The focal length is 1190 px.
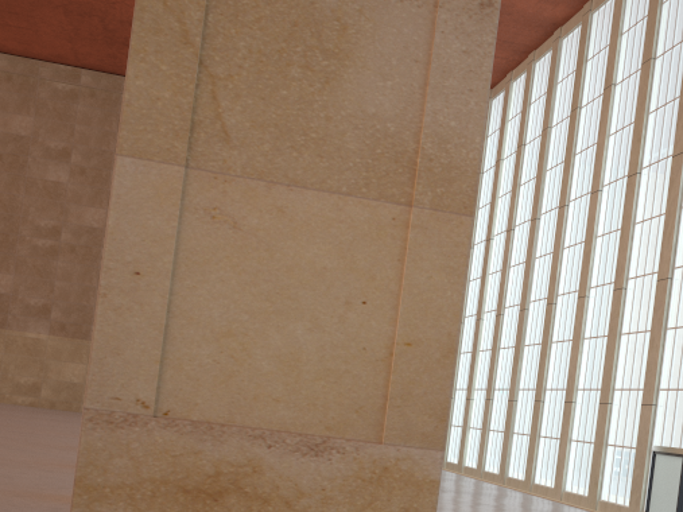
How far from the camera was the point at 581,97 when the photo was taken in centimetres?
4277

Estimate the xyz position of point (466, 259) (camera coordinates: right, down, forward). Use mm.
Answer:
(1094, 26, 10466)

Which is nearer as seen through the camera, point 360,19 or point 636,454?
point 360,19

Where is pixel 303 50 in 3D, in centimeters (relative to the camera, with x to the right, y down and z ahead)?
(-30, -171, 1048)

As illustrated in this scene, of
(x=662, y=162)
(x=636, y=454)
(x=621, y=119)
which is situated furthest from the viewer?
(x=621, y=119)

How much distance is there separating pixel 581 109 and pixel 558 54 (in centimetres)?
443

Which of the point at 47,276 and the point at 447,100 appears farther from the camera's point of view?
the point at 47,276

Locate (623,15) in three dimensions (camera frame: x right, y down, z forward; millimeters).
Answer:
(9256, -7864, 39748)

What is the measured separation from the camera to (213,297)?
10.1m

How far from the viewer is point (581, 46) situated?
143ft

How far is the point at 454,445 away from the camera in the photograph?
53.1 metres

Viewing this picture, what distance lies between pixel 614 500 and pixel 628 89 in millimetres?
13245

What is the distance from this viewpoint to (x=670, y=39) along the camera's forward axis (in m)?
35.4

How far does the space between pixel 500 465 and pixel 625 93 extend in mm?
15037

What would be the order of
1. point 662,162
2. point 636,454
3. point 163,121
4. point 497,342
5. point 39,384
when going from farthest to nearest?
point 39,384 → point 497,342 → point 662,162 → point 636,454 → point 163,121

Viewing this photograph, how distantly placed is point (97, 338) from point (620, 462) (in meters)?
26.2

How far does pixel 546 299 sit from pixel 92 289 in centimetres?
2828

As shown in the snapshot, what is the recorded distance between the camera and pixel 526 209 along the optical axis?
47.6 metres

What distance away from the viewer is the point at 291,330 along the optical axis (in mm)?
10199

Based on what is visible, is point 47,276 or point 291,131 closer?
point 291,131

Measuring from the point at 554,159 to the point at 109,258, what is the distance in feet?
120

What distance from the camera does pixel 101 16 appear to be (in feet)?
180

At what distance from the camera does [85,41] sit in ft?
194
